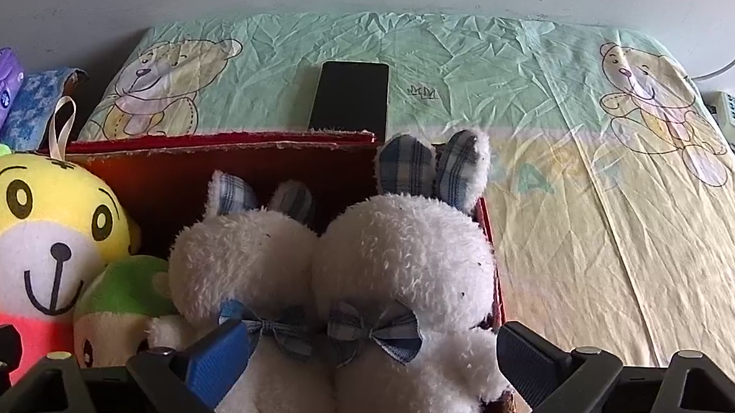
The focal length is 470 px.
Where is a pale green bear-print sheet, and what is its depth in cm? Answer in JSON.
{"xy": [633, 244], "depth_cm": 36.4}
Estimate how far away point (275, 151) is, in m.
0.244
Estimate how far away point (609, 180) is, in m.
0.410
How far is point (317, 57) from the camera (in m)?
0.517
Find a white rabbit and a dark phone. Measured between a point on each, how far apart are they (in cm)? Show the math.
White rabbit: pixel (405, 260), depth ≈ 16.7 cm
Dark phone: pixel (350, 101), depth ≈ 45.3 cm
Difference across the image ≈ 13.3 cm
Depth difference = 45.3 - 16.7 = 28.6 cm
Straight-line distance = sqrt(difference across the image^2 + depth difference^2) = sqrt(13.3^2 + 28.6^2) = 31.5 cm
